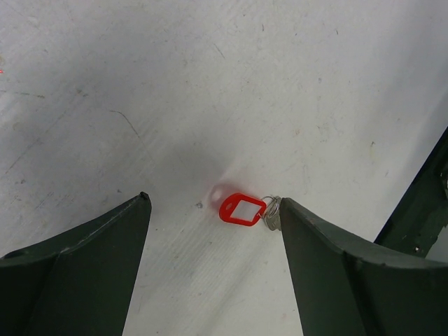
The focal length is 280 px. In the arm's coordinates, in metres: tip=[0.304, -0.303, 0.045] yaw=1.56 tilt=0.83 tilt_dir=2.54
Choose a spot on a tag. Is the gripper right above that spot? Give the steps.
Tag: pixel (241, 209)
Going straight down, the gripper lands at: (190, 188)
Offset right in the picture ≈ 0.039 m
Offset up in the picture ≈ -0.022 m
Picture right, in the arm's axes = (cos(yaw), sin(yaw)) = (cos(1.56), sin(1.56)) = (0.011, 1.000)
Picture up, in the arm's axes = (-sin(yaw), cos(yaw)) = (-1.000, 0.011)
Move = offset right × picture right + offset up × picture up = 0.039 × (0.011, 1.000) + (-0.022) × (-1.000, 0.011) = (0.022, 0.039) m
New position = tip + move = (0.304, -0.303) + (0.022, 0.039) = (0.326, -0.264) m
Distance to move = √(0.022² + 0.039²) = 0.045 m
Lined up (within 0.02 m)? 0.045 ≥ 0.02, so no
